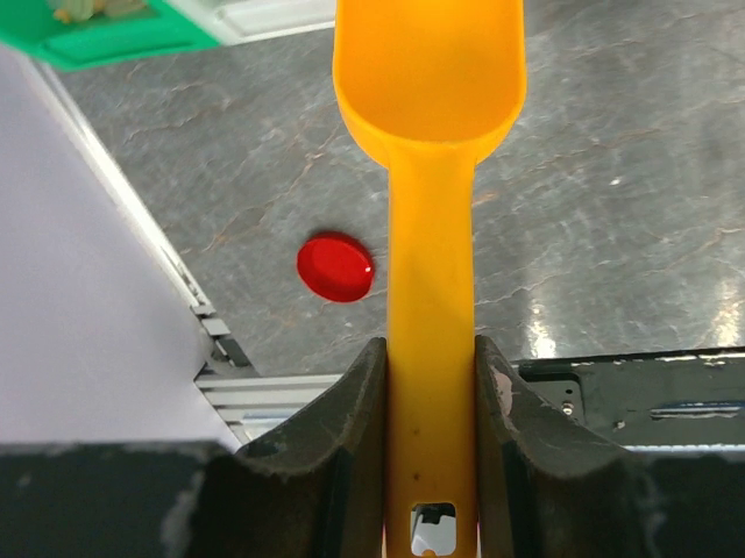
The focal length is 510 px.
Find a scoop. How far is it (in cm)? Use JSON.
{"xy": [428, 70], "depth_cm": 12.7}
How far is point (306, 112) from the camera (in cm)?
34.1
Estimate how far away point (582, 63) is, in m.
0.291
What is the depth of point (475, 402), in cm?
11.3
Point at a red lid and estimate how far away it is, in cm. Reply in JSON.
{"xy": [336, 267], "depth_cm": 41.6}
